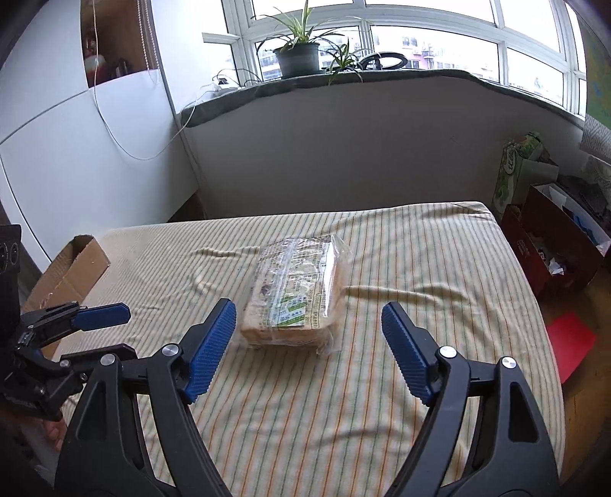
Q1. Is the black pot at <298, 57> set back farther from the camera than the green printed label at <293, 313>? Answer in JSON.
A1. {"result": true}

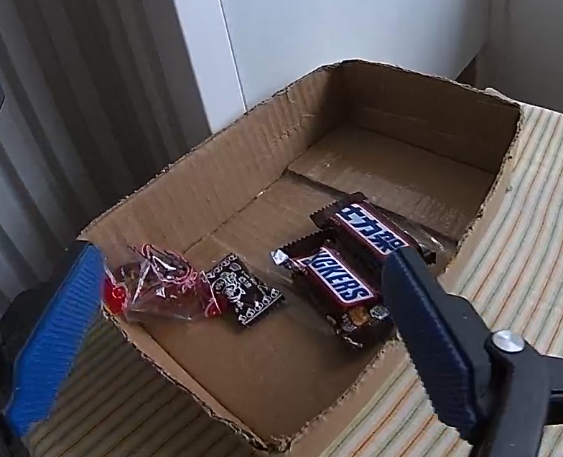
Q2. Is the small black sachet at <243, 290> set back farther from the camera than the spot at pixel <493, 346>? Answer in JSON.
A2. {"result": true}

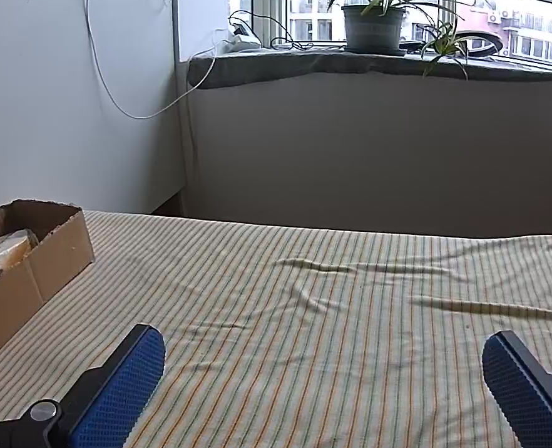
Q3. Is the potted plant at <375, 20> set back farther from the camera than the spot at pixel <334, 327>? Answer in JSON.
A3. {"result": true}

